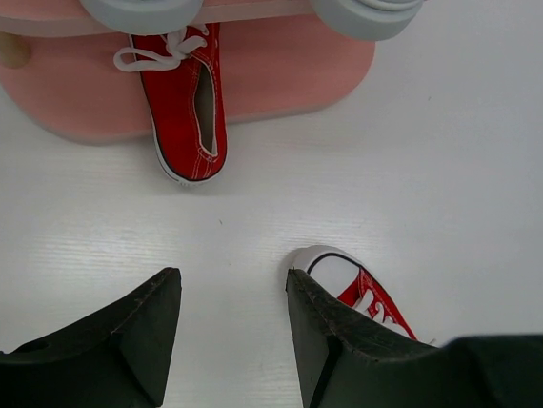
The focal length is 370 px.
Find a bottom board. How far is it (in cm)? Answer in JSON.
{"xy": [286, 66], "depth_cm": 39.4}
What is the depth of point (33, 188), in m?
0.359
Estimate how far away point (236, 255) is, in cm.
39.2
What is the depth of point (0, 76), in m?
0.338
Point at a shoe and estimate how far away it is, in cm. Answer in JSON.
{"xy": [338, 272], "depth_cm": 36.7}
